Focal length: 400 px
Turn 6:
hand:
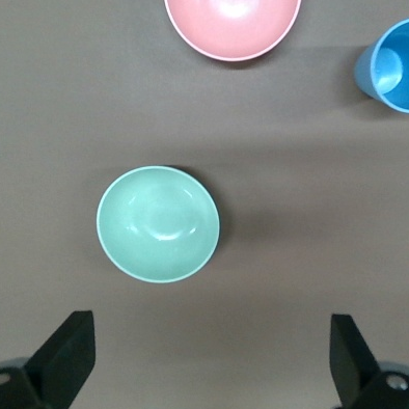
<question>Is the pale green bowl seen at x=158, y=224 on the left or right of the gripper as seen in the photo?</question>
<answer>Left!</answer>
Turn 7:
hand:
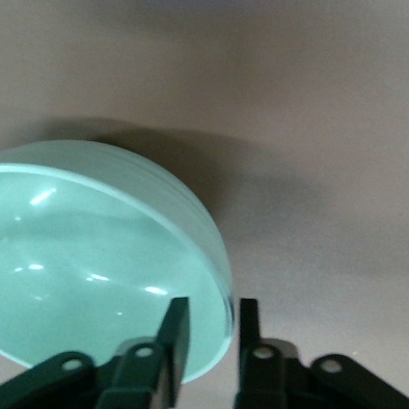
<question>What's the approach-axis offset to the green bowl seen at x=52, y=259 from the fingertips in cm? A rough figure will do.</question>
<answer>4 centimetres along the approach axis.</answer>
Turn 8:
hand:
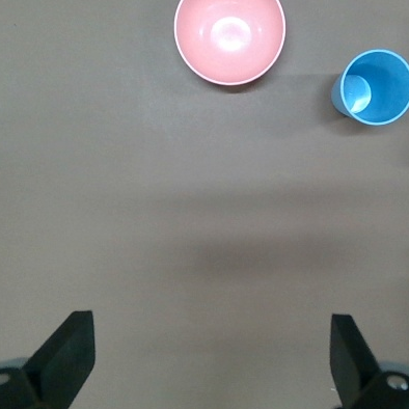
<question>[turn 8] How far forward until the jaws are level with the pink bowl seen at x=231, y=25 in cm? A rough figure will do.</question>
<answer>39 centimetres.</answer>
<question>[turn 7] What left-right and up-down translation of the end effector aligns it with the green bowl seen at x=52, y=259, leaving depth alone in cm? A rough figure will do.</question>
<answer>Approximately 9 centimetres left and 1 centimetre up.</answer>
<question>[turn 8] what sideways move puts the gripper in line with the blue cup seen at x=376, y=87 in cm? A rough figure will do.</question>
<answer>19 centimetres right, roughly.</answer>
